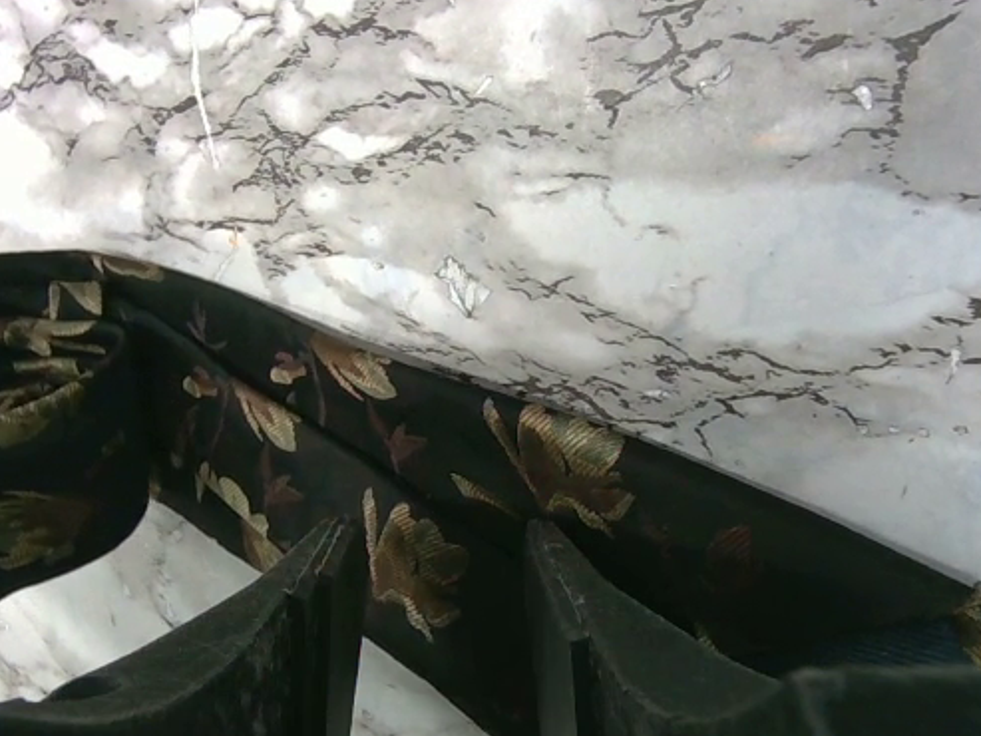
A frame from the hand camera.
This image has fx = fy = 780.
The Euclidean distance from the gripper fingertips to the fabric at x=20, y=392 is 0.11 metres.
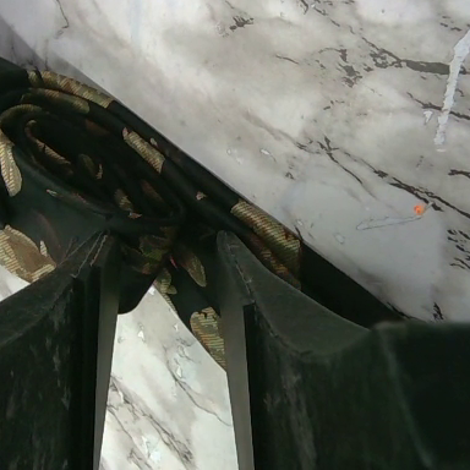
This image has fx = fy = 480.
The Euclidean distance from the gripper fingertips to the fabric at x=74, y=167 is 0.04 metres.
